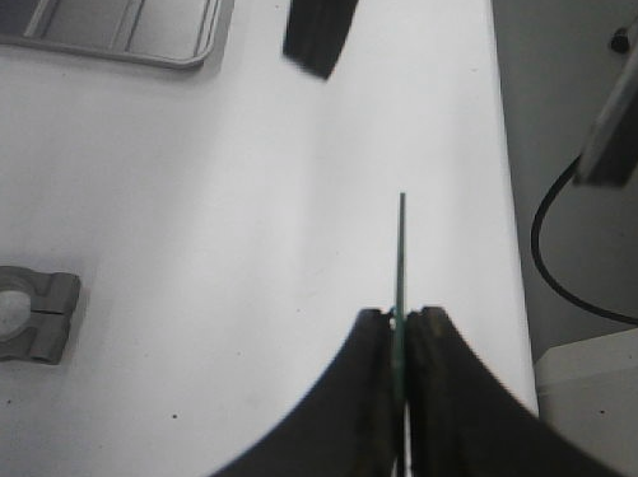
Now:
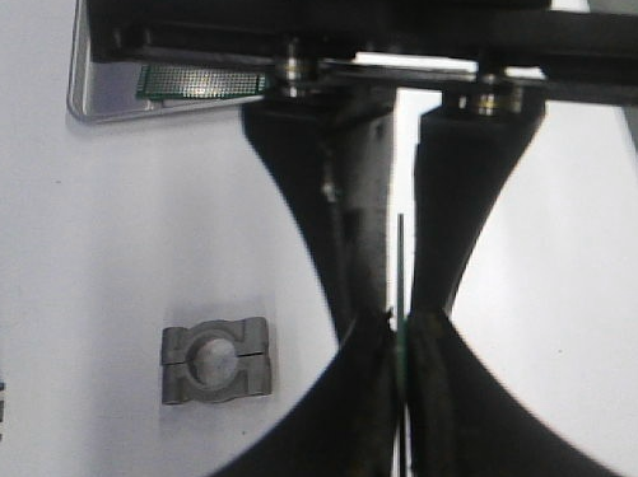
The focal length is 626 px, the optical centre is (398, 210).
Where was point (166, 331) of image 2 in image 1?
out of view
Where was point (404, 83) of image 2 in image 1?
moved
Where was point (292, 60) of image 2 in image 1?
moved
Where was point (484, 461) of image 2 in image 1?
on the gripper
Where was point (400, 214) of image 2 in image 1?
[268, 210]
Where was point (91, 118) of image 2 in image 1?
out of view
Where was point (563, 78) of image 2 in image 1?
moved
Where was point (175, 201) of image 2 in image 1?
[17, 134]
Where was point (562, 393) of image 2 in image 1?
hidden
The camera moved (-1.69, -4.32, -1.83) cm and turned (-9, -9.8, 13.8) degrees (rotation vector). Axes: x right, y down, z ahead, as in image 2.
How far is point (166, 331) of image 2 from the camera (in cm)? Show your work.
Same point in image 1: out of view, so can't triangulate
Depth by eye: about 31.3 cm
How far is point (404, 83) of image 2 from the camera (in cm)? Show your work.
Same point in image 1: it moved, so can't triangulate
Depth by eye: about 14.5 cm
